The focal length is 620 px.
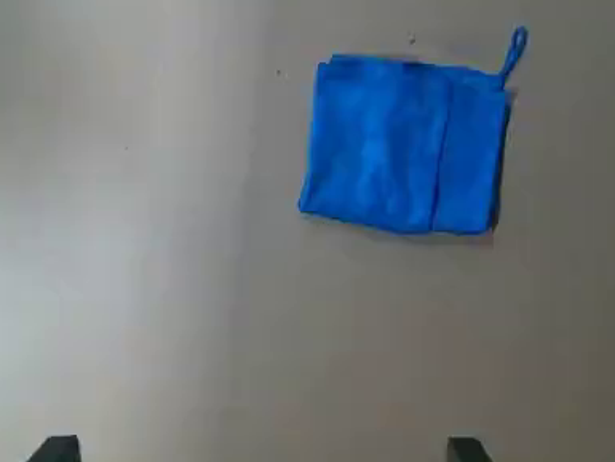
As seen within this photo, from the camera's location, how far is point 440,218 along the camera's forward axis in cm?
56.6

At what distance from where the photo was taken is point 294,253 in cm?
58.0

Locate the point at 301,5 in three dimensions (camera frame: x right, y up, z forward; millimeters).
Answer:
(-6, 200, 547)

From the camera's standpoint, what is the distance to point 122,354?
1.958 feet

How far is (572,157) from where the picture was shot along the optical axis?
0.56 meters

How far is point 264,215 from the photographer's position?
0.57 m

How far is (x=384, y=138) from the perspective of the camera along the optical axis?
55.5 cm

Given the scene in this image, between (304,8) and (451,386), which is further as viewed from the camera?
(451,386)

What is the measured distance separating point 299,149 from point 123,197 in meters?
0.17

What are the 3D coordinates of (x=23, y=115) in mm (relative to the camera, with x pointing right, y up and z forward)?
(-262, 106, 565)

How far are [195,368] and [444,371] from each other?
240mm

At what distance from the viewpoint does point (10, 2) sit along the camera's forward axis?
55.0cm

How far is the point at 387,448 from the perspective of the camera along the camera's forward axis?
60.6 centimetres

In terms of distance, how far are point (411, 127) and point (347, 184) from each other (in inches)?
3.02

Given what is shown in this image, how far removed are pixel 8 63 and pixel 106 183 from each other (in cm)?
13.9

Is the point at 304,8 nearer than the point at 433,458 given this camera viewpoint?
Yes

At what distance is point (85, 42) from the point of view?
0.55 meters

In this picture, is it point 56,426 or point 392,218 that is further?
point 56,426

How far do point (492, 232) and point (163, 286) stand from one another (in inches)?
12.31

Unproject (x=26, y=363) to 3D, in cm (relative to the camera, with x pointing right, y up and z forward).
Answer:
(-27.4, -12.9, 60.0)

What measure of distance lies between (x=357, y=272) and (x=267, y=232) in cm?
9.2
